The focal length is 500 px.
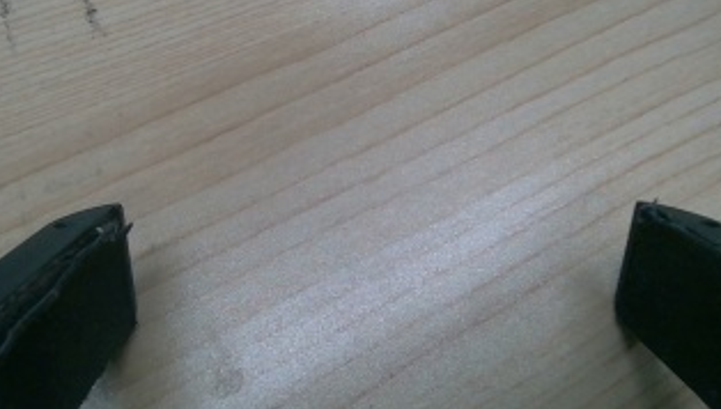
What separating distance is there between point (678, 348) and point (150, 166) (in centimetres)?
10.6

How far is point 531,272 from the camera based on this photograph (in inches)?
4.25

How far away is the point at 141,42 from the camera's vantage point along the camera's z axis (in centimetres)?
12.4

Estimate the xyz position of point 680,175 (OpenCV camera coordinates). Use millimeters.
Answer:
(73, -7, 119)

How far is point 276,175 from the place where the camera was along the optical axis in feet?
0.366

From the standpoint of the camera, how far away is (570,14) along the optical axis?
0.456 ft

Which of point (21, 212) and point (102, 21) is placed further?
point (102, 21)

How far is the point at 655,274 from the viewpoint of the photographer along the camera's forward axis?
85 mm

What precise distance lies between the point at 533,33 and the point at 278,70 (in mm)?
69

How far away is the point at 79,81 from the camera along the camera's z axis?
0.118 m

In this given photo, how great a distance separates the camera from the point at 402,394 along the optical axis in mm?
95

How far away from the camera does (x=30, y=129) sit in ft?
0.365

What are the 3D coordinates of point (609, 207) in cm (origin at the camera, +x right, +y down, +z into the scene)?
(5.5, 0.1, 11.5)

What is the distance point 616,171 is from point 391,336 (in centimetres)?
6.5

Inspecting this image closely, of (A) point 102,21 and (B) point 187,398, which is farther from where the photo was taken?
(A) point 102,21

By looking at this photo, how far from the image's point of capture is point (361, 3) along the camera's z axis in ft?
0.442

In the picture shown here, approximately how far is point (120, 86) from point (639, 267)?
0.117 metres

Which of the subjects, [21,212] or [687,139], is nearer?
[21,212]

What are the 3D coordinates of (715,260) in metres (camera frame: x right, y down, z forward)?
(0.050, 0.008, 0.074)

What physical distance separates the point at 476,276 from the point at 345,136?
1.69 inches
